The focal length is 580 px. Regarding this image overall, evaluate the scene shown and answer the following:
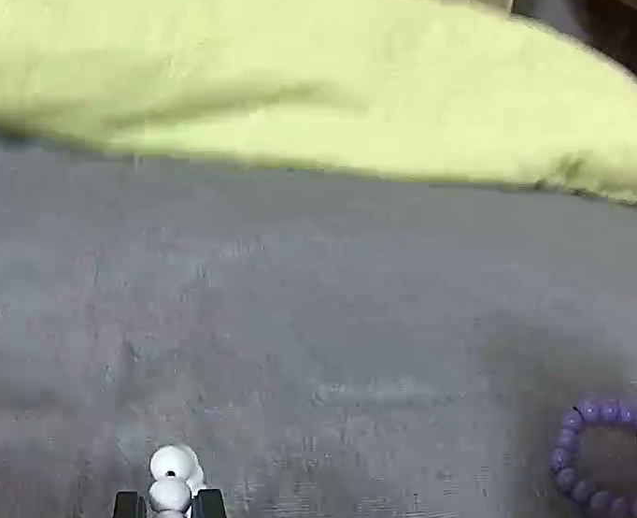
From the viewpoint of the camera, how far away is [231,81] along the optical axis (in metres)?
0.351

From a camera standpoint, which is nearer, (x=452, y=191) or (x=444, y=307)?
(x=444, y=307)

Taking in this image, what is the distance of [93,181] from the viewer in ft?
1.039

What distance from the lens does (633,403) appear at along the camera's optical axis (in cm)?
26.0

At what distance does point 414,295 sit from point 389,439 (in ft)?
0.301

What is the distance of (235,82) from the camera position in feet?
1.155

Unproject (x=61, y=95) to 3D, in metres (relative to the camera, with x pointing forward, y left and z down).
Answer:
(0.317, 0.150, -0.105)

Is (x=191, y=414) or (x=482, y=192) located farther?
(x=482, y=192)

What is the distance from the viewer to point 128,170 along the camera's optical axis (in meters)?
0.333

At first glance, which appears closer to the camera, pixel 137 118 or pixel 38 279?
pixel 38 279

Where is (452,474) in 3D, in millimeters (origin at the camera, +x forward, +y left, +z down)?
(203, -54, 77)

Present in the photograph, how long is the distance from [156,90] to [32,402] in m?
0.216

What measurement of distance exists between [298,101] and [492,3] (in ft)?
2.337

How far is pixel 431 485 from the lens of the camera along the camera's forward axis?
19.7 centimetres

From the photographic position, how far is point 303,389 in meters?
0.222

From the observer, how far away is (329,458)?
19.8 centimetres

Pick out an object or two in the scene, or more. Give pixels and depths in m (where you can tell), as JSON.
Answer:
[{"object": "white bead bracelet", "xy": [175, 482]}, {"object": "lime-green cushion", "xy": [142, 47], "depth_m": 0.324}, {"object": "grey blanket", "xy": [254, 318], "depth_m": 0.249}]

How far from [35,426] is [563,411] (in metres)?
0.226
